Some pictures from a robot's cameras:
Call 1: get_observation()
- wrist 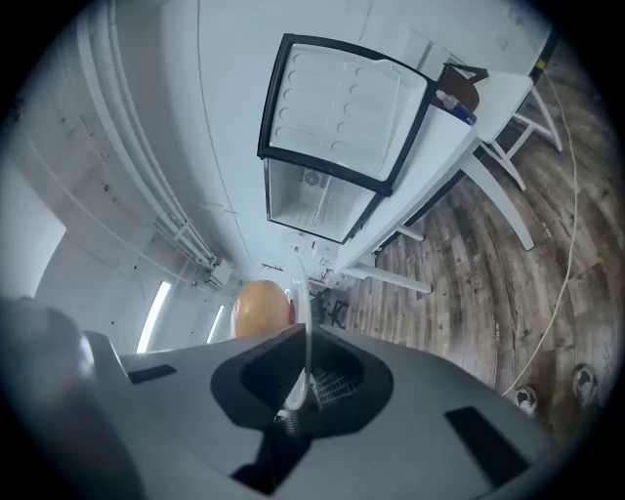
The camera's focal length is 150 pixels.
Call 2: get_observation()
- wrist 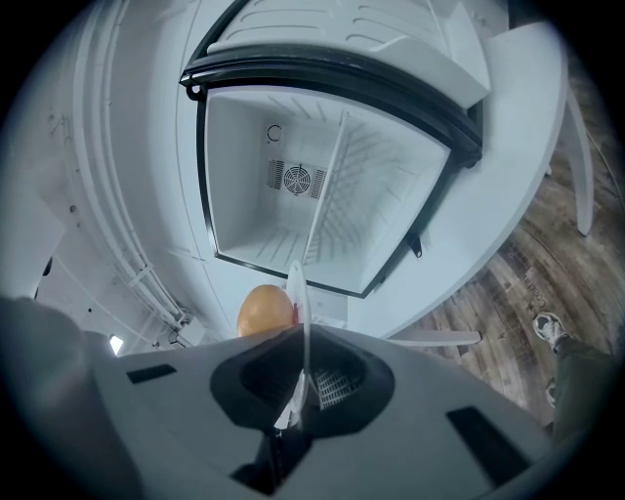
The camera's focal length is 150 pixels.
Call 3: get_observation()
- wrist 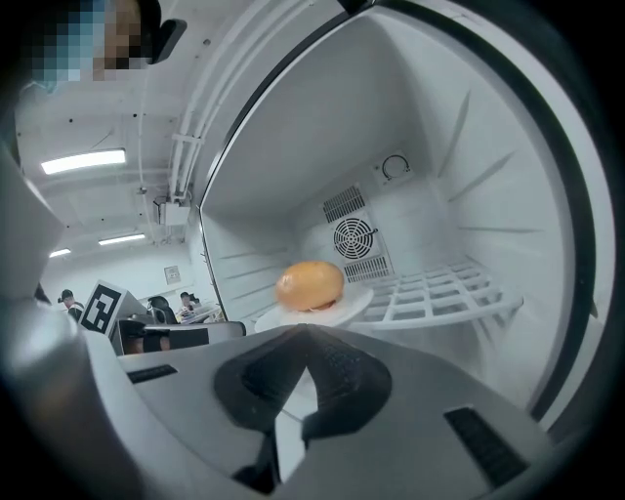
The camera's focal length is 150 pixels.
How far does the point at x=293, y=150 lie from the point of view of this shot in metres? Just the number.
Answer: 0.183
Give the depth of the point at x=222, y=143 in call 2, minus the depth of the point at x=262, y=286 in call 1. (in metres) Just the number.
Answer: 0.088
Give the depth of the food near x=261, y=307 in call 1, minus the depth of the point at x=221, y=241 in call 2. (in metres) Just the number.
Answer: -0.226
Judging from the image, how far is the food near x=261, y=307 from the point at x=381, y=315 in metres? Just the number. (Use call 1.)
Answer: 1.600
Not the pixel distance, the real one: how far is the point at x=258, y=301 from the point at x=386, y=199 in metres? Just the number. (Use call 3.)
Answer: 0.314
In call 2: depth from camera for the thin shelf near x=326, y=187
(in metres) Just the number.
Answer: 0.273
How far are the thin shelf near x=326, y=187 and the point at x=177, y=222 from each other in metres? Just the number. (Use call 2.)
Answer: 1.671
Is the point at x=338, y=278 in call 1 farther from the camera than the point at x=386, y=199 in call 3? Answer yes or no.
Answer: yes
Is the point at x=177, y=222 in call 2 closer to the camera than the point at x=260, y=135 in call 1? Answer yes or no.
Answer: no
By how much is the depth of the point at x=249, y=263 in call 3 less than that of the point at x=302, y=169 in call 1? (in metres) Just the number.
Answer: 0.403
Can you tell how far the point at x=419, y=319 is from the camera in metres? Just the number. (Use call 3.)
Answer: 0.092
